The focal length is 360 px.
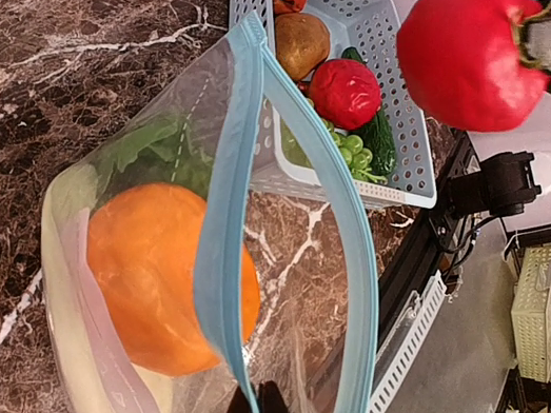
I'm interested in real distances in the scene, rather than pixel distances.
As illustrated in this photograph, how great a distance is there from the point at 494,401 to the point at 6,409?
2.617ft

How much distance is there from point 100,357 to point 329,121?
28.6 cm

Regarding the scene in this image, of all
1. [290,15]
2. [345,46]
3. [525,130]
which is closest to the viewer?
[290,15]

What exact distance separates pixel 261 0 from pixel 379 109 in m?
0.175

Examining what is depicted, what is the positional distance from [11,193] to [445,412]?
596 millimetres

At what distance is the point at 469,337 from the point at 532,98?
517mm

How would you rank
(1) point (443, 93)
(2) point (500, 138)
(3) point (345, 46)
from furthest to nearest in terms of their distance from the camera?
(2) point (500, 138)
(3) point (345, 46)
(1) point (443, 93)

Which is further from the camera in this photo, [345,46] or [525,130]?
[525,130]

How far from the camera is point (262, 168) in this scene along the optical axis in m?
0.242

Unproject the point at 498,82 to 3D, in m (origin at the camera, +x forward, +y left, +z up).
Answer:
(0.126, -0.095, 0.051)

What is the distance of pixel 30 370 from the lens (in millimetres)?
178

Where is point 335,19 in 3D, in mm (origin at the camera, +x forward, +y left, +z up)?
(439, -84, 251)

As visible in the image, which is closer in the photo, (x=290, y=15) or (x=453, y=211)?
(x=290, y=15)

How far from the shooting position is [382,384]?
1.210 ft

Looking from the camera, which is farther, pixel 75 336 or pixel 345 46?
pixel 345 46

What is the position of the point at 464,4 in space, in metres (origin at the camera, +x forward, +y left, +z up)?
(0.123, -0.081, 0.084)

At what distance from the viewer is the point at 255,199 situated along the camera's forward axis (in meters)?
0.315

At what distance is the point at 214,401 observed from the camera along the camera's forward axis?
0.241 m

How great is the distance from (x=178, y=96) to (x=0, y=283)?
0.194 metres

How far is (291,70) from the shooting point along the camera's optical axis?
32.5 centimetres

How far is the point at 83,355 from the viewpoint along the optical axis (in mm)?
191

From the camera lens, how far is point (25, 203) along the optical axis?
0.653 feet

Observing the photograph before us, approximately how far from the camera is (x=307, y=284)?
0.330m
